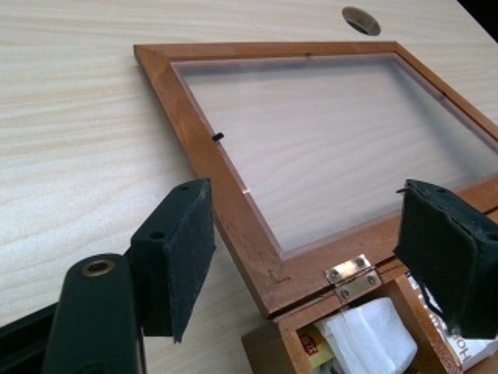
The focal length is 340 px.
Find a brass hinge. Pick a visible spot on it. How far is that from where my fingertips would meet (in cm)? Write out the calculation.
Where the fingertips would meet: at (309, 209), depth ≈ 11.4 cm
Brass hinge: at (354, 278), depth ≈ 14.9 cm
Ahead = object depth − fingertip depth = 14.9 − 11.4 = 3.5 cm
Right of the fingertips ≈ 2.3 cm
Down from the fingertips ≈ 3.3 cm
Distance = √(ahead² + right² + down²) = √(3.5² + 2.3² + 3.3²) = 5.3 cm
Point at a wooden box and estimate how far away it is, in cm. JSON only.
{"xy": [310, 122], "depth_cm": 26.4}
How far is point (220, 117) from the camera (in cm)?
23.4
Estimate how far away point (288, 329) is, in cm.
12.7
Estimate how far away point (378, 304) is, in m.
0.155
